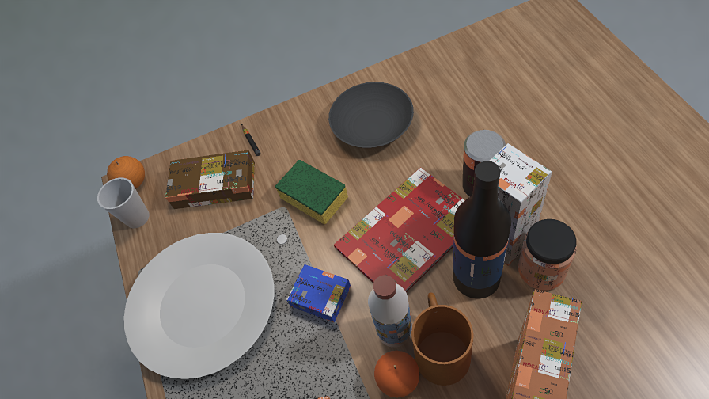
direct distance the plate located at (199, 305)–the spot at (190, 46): 190.5 cm.
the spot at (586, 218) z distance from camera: 95.6 cm.
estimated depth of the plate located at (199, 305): 96.3 cm.
